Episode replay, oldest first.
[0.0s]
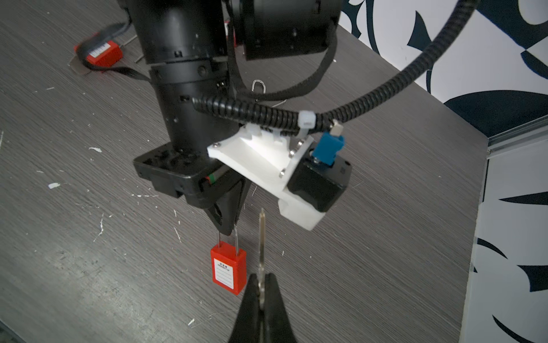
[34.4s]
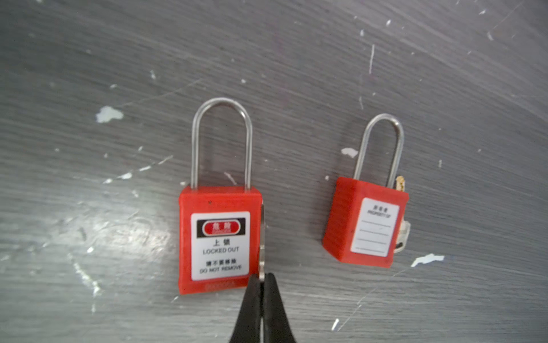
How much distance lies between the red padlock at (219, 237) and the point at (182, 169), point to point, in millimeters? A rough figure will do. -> 39 mm
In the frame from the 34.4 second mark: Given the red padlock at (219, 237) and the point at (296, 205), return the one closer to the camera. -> the red padlock at (219, 237)
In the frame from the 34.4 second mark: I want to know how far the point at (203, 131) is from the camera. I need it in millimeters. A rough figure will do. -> 103 mm
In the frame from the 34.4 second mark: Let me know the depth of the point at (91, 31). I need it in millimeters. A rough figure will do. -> 87 mm
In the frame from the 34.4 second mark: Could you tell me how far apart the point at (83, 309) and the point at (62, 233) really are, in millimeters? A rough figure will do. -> 39 mm
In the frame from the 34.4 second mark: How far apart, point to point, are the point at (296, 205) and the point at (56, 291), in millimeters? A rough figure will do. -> 131 mm
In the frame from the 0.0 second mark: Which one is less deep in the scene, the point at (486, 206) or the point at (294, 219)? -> the point at (294, 219)
